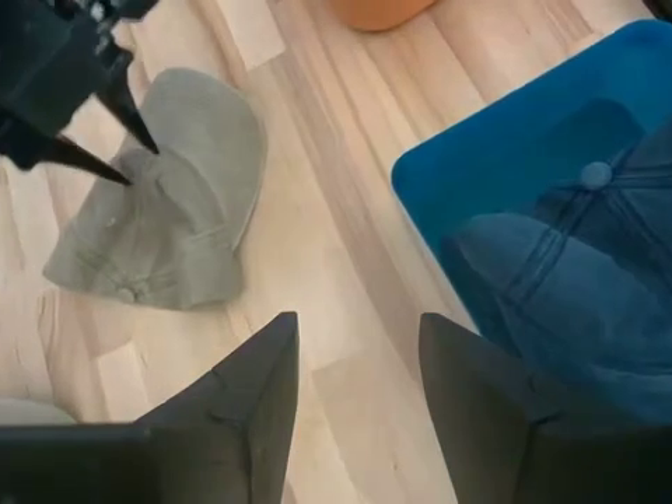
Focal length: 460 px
I'm trying to aim at the blue bin at (507,126) — tell me the sideways and up/down shift. Round it. Shift it 5 inches right and 1 inch up.
The dark blue hat at (633,266) — how far ahead of the fingertips along the approach axis? Round it. The dark blue hat at (633,266) is 5 inches ahead.
What forward distance along the gripper's axis separates the fingertips from the blue bin at (507,126)? Round it. 9 inches in the pointing direction.
How far in front of the tool tip does the crumpled beige hat at (178,196) sit along the approach axis, ignoring sideways offset? Round it. 10 inches forward.
